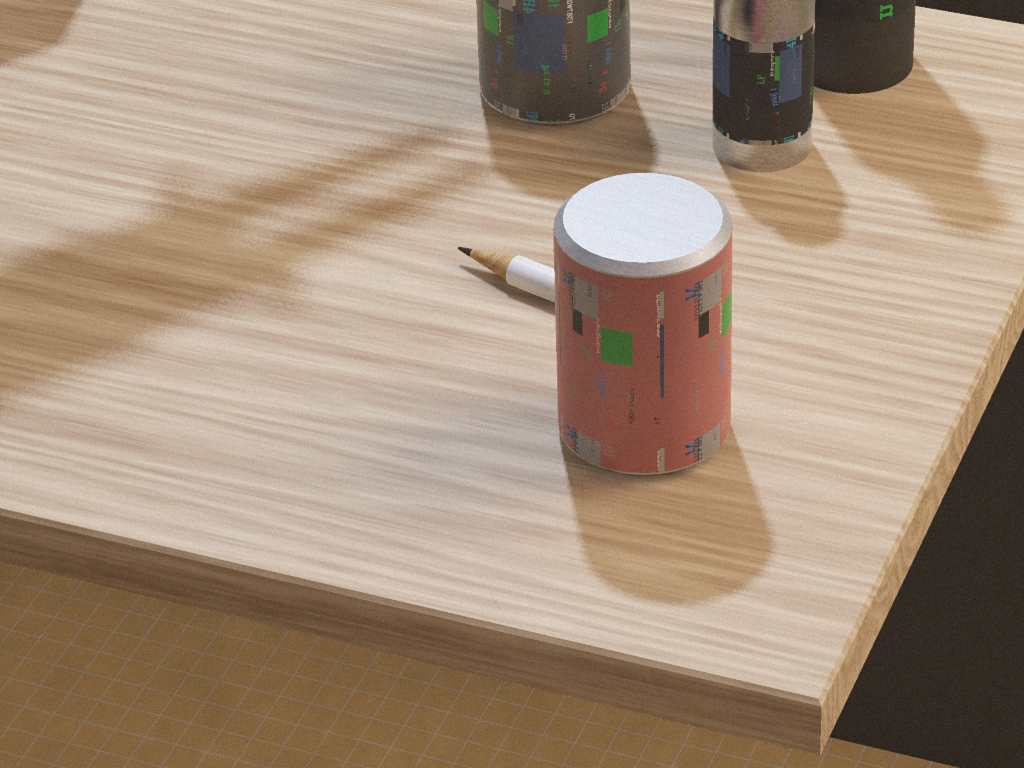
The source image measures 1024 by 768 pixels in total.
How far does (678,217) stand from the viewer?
153.4cm

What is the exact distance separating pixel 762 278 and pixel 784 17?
12.3 cm

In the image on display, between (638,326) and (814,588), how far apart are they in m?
0.129

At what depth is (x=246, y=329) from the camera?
1668 mm

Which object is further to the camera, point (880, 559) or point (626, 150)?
point (626, 150)

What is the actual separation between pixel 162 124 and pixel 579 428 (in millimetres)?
342

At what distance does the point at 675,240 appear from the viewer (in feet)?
4.988

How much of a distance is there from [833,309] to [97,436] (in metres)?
0.334

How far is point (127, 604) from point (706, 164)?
1127mm

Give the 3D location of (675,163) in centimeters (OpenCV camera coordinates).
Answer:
(7.8, -10.5, 176.7)

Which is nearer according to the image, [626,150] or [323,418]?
[323,418]

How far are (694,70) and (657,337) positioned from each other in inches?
13.29

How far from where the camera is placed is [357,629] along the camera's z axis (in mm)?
1528

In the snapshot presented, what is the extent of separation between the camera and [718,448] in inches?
62.24

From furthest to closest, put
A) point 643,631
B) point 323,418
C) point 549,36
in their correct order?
1. point 549,36
2. point 323,418
3. point 643,631

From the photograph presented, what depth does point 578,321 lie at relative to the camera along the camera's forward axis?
1.536 meters

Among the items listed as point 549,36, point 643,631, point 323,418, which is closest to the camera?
point 643,631

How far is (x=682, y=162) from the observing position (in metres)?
1.767

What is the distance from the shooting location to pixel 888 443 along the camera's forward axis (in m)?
1.587

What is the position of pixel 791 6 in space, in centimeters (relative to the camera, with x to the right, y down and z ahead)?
(12.9, -17.4, 171.1)

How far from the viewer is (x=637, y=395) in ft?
5.064

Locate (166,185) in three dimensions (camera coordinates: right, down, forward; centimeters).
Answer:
(-16.4, -9.4, 176.4)
